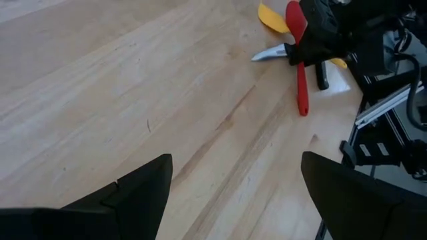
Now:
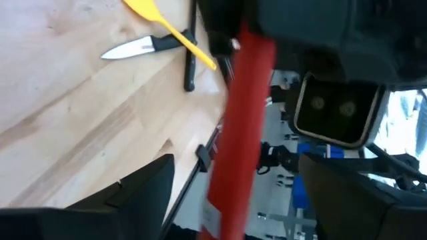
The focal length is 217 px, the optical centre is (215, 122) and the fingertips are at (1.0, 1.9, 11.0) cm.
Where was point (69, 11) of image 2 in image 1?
[237, 40]
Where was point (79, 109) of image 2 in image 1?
[252, 109]
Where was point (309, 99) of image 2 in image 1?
out of view
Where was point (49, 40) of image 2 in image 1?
[229, 62]
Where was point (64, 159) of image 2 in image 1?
[249, 146]
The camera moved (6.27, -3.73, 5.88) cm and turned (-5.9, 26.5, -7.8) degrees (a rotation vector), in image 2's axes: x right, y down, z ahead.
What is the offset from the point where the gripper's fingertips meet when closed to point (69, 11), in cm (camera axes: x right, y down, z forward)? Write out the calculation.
Same point in image 1: (237, 40)
Lens distortion: small
With the camera's turn undone = (237, 40) rotated by (5.9, -26.5, 7.8) degrees = (146, 5)
Disparity in x = 146 - 69 = 77 px
Pixels from centre = 146 - 215 = -69 px
Depth = (focal length * move right - pixels from centre * move ahead) / disparity = (217 * 6.27 - (-69) * 5.88) / 77 = (1360.59 - (-405.72)) / 77 = 1766.31 / 77 = 22.9 cm
Right of the camera ~ -15.7 cm
Down from the camera ~ -11.8 cm
Offset = (right, down, depth) - fingertips = (-15.7, -11.8, 22.9) - (1.0, 1.9, 11.0) = (-16.7, -13.7, 11.9) cm
Would the fingertips close on that exact spot? no
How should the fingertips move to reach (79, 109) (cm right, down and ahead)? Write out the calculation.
Same point in image 1: (252, 109)
Lens distortion: small
With the camera's turn undone = (252, 109) rotated by (5.9, -26.5, 7.8) degrees = (153, 84)
Disparity in x = 153 - 79 = 74 px
Pixels from centre = 153 - 215 = -62 px
Depth = (focal length * move right - pixels from centre * move ahead) / disparity = (217 * 6.27 - (-62) * 5.88) / 74 = (1360.59 - (-364.56)) / 74 = 1725.15 / 74 = 23.3 cm
Right of the camera ~ -14.8 cm
Down from the camera ~ -1.4 cm
Offset = (right, down, depth) - fingertips = (-14.8, -1.4, 23.3) - (1.0, 1.9, 11.0) = (-15.8, -3.3, 12.3) cm
Would the fingertips close on that exact spot? no
